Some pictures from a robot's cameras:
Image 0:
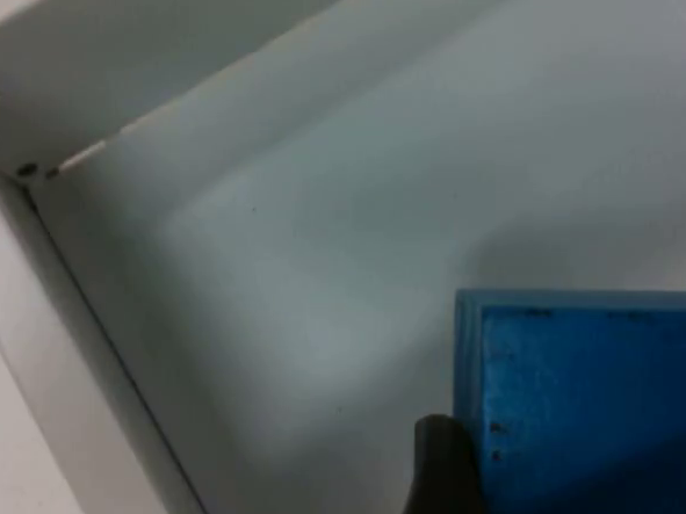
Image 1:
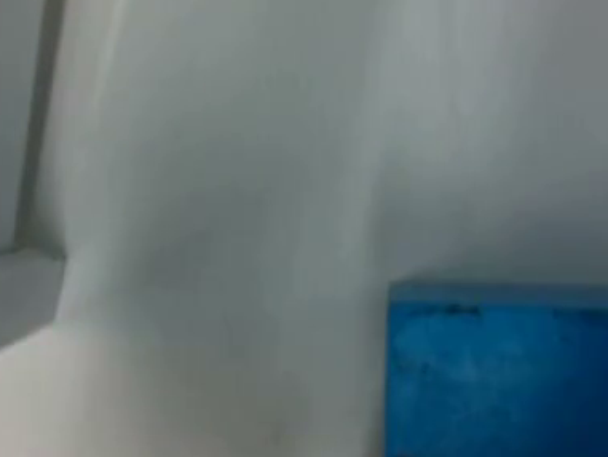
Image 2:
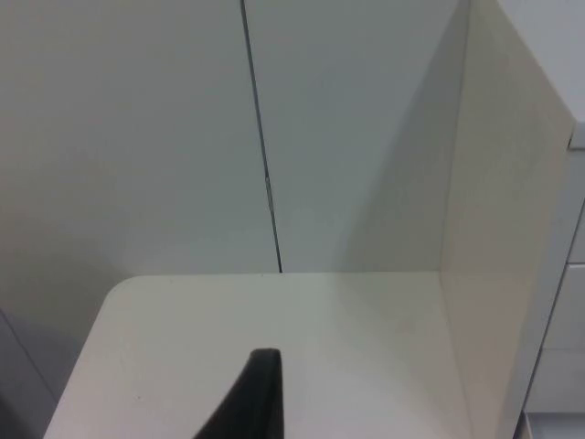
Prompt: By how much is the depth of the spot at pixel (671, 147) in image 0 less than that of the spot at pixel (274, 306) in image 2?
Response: 46.2 cm

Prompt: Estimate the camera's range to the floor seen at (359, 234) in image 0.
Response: 19.1 cm

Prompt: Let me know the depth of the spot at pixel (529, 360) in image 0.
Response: 10.0 cm

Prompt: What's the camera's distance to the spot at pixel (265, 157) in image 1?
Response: 14.9 cm

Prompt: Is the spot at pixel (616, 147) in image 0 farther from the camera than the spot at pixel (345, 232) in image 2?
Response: Nope

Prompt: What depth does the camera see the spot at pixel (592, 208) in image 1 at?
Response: 14.5 cm

